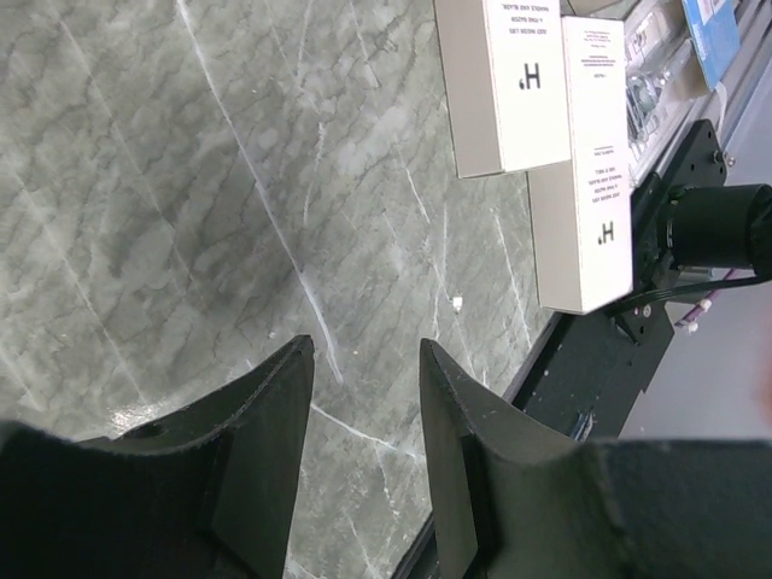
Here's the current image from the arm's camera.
the slim white box at pixel column 499, row 45 separation from fingertips - 0.164 m
